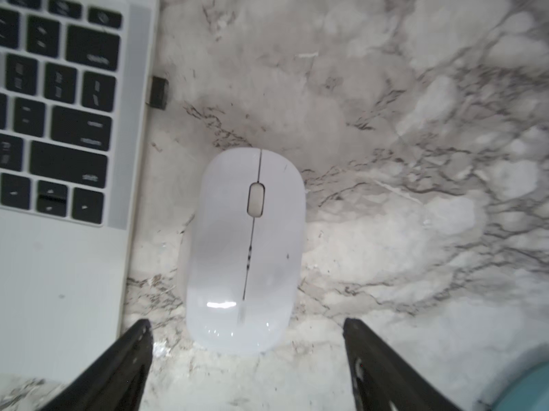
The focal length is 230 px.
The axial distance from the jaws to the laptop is 0.066 metres.
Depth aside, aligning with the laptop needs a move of 0.106 metres to the left and 0.091 metres up.
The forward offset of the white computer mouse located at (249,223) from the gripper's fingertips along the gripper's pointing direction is 0.035 metres.
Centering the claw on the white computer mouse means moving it 0.002 metres to the right and 0.029 metres up.
